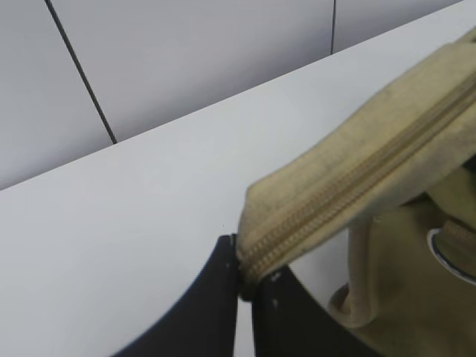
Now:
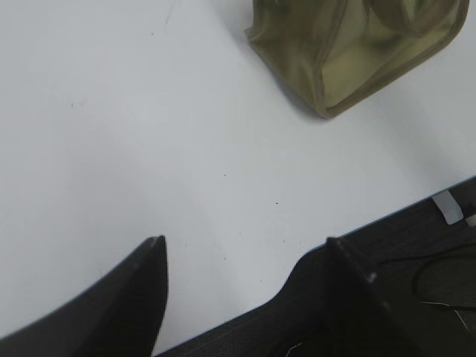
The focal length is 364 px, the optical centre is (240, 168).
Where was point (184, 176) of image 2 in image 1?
out of view
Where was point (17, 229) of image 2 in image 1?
out of view
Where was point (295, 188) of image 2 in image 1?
out of view
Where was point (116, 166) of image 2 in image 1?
out of view
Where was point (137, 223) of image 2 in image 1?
out of view
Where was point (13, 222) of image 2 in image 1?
out of view
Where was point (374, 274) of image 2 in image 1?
on the gripper
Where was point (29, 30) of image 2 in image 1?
out of view
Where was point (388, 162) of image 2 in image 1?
out of view
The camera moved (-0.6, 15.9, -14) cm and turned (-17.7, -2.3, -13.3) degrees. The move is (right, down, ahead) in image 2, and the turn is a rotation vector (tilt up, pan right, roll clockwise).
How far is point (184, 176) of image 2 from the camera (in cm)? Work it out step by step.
Same point in image 1: out of view, so can't triangulate
Estimated depth ≈ 34.3 cm
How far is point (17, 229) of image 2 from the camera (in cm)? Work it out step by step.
Same point in image 1: out of view, so can't triangulate
Estimated depth ≈ 31.6 cm
